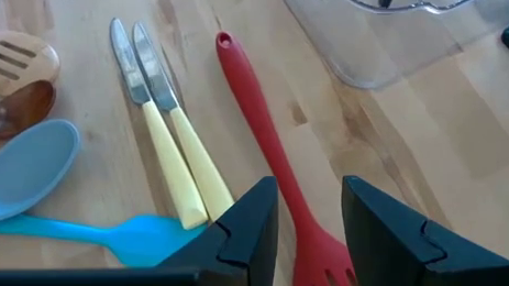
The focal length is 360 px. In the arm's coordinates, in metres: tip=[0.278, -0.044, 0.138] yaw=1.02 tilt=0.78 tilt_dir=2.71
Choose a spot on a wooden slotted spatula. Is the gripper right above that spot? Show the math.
Wooden slotted spatula: at (10, 59)
Where the gripper would land: (325, 247)
Error right in the picture ~ -0.272 m
Error up in the picture ~ 0.158 m
Picture right, in the arm's axes = (cos(yaw), sin(yaw)) = (cos(1.02), sin(1.02)) = (0.523, 0.852)
Picture up, in the arm's axes = (-sin(yaw), cos(yaw)) = (-0.852, 0.523)
Move = error right * picture right + error up * picture up = -0.272 * (0.523, 0.852) + 0.158 * (-0.852, 0.523) = (-0.277, -0.149) m
Target = tip + move = (0.278, -0.044) + (-0.277, -0.149) = (0.001, -0.193) m
Length of the move = sqrt((-0.277)**2 + (-0.149)**2) = 0.315 m
Lined up (within 0.02 m)? 0.315 >= 0.02, so no
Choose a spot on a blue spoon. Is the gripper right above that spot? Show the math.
Blue spoon: at (144, 240)
Where the gripper would land: (325, 247)
Error right in the picture ~ -0.126 m
Error up in the picture ~ 0.005 m
Picture right, in the arm's axes = (cos(yaw), sin(yaw)) = (cos(1.02), sin(1.02)) = (0.523, 0.852)
Picture up, in the arm's axes = (-sin(yaw), cos(yaw)) = (-0.852, 0.523)
Move = error right * picture right + error up * picture up = -0.126 * (0.523, 0.852) + 0.005 * (-0.852, 0.523) = (-0.070, -0.105) m
Target = tip + move = (0.278, -0.044) + (-0.070, -0.105) = (0.208, -0.149) m
Length of the move = sqrt((-0.070)**2 + (-0.105)**2) = 0.126 m
Lined up (within 0.02 m)? 0.126 >= 0.02, so no
